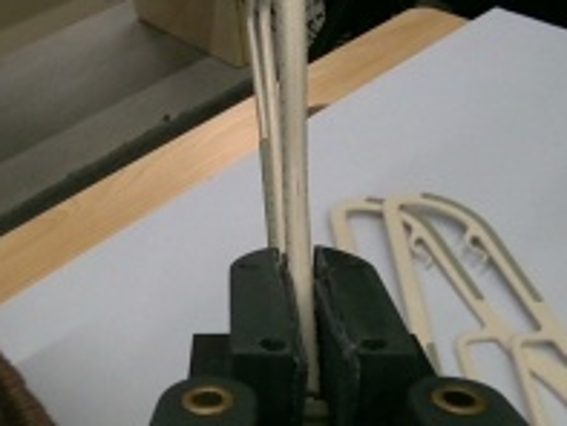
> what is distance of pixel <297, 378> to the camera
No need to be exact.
Roughly 8 cm from the viewpoint.
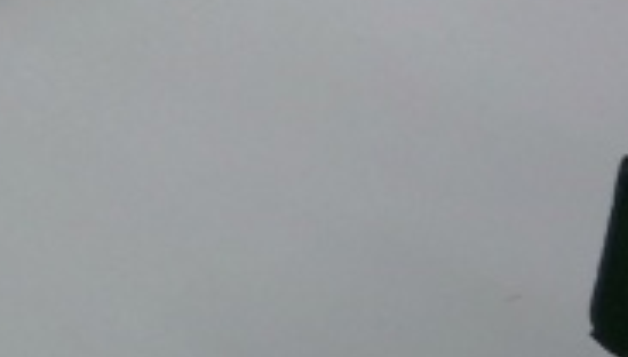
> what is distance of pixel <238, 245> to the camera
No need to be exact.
Roughly 29 cm from the viewpoint.
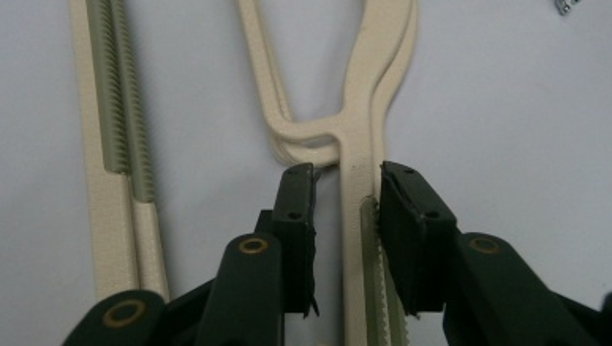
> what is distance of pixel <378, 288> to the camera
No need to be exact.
Roughly 9 cm from the viewpoint.
